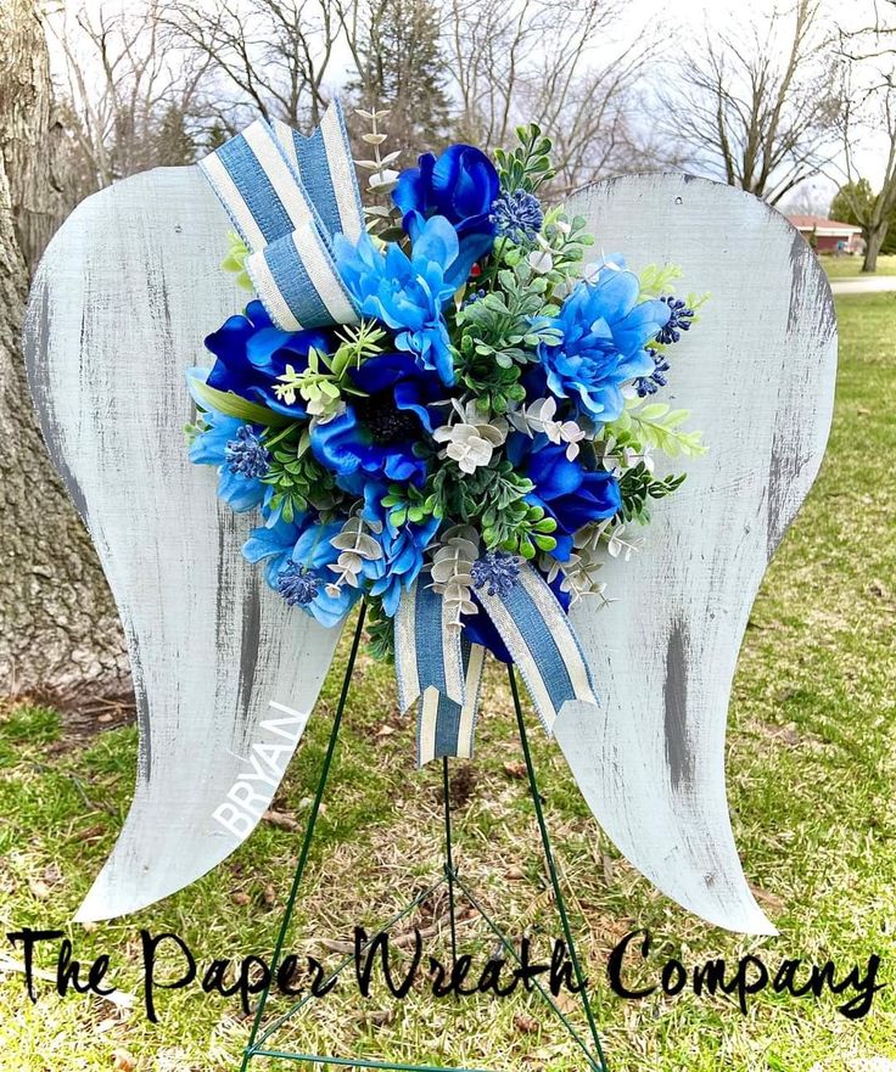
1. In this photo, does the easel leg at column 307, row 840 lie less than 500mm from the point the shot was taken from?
Nope
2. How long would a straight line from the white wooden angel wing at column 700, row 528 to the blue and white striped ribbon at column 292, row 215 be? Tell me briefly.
I'd say 426mm.
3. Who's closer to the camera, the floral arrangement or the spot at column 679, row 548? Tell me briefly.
The floral arrangement is closer.
